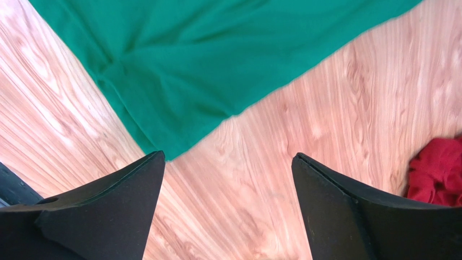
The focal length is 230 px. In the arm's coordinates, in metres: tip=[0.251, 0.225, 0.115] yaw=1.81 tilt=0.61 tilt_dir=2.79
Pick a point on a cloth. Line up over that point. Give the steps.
Cloth: pixel (185, 59)
Spot straight below the gripper: (192, 111)
Gap right in the image ≈ -0.004 m
Gap up in the image ≈ 0.051 m
Image right, in the arm's axes = (cos(yaw), sin(yaw)) = (cos(1.81), sin(1.81)) = (-0.237, 0.972)
Image up, in the arm's axes = (-sin(yaw), cos(yaw)) = (-0.972, -0.237)
Move = gap right × image right + gap up × image up = -0.004 × (-0.237, 0.972) + 0.051 × (-0.972, -0.237) = (-0.049, -0.016) m
Target = tip + move = (0.251, 0.225) + (-0.049, -0.016) = (0.202, 0.209) m
Distance to move = √((-0.049)² + (-0.016)²) = 0.052 m
Lined up before moving (within 0.02 m)? 0.052 ≥ 0.02, so no
